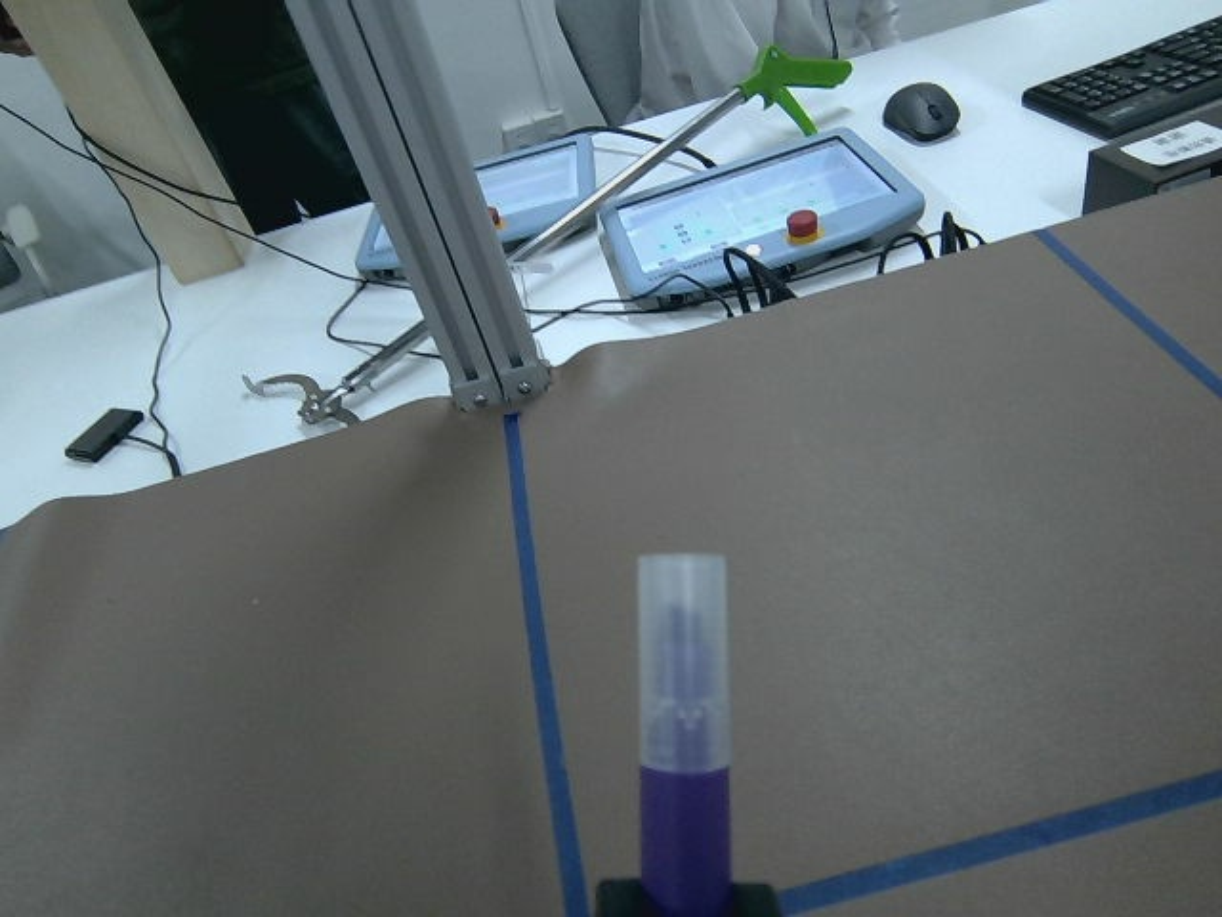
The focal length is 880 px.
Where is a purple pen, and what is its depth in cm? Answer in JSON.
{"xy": [680, 587], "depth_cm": 14.2}
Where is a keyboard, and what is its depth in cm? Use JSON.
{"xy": [1165, 77], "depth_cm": 96.3}
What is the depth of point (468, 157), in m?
0.521
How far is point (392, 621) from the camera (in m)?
0.501
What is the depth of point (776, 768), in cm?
38.2
